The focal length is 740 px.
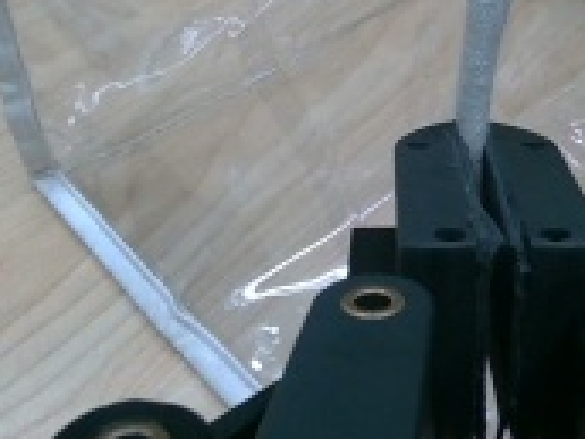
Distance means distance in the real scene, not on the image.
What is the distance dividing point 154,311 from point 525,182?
0.168m

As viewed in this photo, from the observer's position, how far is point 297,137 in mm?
291

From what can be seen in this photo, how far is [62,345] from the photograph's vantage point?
240mm

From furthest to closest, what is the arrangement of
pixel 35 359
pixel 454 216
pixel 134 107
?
pixel 134 107, pixel 35 359, pixel 454 216

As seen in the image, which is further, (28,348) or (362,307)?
(28,348)

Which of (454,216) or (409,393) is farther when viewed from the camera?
(454,216)

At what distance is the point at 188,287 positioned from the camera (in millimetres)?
249

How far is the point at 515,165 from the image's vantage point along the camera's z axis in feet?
0.334

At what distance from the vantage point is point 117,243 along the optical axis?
0.873ft

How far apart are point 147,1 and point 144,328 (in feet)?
0.641

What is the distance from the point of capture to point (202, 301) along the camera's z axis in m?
0.243

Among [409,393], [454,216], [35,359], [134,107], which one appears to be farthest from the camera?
[134,107]

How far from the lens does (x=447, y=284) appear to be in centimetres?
8.4

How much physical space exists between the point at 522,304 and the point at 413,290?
0.013m

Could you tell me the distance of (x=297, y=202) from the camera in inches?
10.53

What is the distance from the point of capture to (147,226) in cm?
27.0

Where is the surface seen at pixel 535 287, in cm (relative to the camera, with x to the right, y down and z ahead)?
(2.8, 0.8, 8.1)

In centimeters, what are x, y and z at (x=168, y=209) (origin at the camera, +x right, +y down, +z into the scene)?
(-4.2, -0.4, 27.4)

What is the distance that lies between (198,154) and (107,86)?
6.5 centimetres

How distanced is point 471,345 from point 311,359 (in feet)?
0.076

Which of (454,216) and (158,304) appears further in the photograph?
(158,304)

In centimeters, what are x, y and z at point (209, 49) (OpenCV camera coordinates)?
(-3.5, -7.6, 34.1)

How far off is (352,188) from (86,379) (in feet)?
0.350
